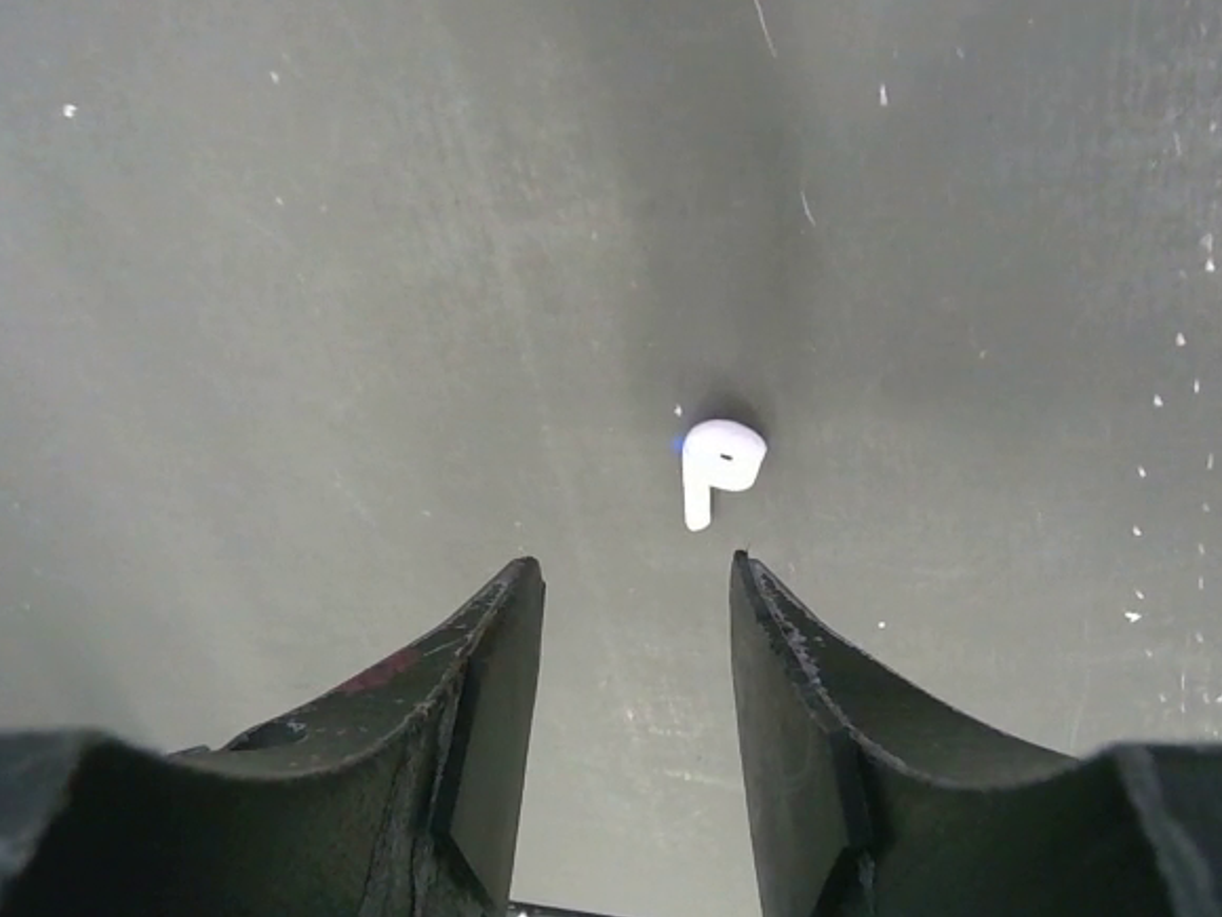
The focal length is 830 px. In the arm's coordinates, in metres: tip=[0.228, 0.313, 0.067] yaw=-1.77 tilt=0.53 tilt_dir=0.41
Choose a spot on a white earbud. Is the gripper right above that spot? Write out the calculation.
White earbud: pixel (721, 452)
Spot straight below the gripper: (703, 466)
Offset right in the image ≈ 0.004 m
Offset up in the image ≈ 0.005 m
Image right, in the arm's axes = (cos(yaw), sin(yaw)) = (cos(-1.77), sin(-1.77)) = (-0.198, -0.980)
Image up, in the arm's axes = (-sin(yaw), cos(yaw)) = (0.980, -0.198)
Move = offset right × image right + offset up × image up = 0.004 × (-0.198, -0.980) + 0.005 × (0.980, -0.198) = (0.004, -0.005) m
Target = tip + move = (0.228, 0.313) + (0.004, -0.005) = (0.232, 0.308) m
Distance to move = √(0.004² + (-0.005)²) = 0.006 m
Lined up (within 0.02 m)? 0.006 < 0.02, so yes
